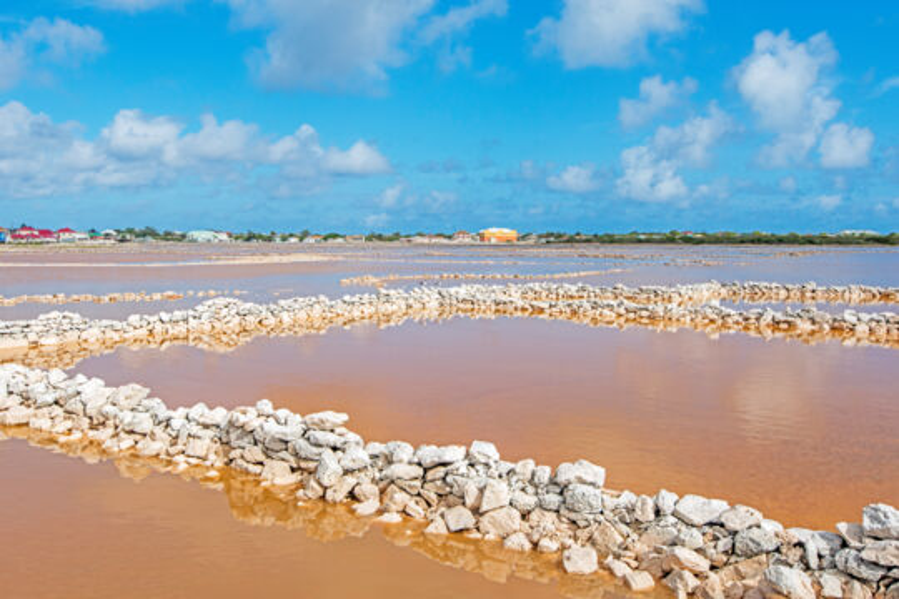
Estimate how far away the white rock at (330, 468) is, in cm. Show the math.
Edge pixels: (328, 449), (328, 487)
Real span ≈ 38.4 cm
Span in pixels = 487 − 449 = 38 px
Focal length ≈ 660 px
Depth = focal length × real span / span in pixels = 660 × 38.4 / 38 = 666.9 cm
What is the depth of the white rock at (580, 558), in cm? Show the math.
Edge pixels: (561, 560), (598, 560)
Real span ≈ 30.1 cm
Span in pixels = 598 − 561 = 37 px
Depth = focal length × real span / span in pixels = 660 × 30.1 / 37 = 536.9 cm
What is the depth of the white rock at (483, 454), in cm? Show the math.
Edge pixels: (467, 453), (499, 453)
Real span ≈ 31.5 cm
Span in pixels = 499 − 467 = 32 px
Depth = focal length × real span / span in pixels = 660 × 31.5 / 32 = 649.7 cm
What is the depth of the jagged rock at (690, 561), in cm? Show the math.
Edge pixels: (666, 555), (710, 565)
Real span ≈ 35.3 cm
Span in pixels = √((710 − 666)² + (565 − 555)²) = 45 px
Depth = focal length × real span / span in pixels = 660 × 35.3 / 45 = 517.7 cm
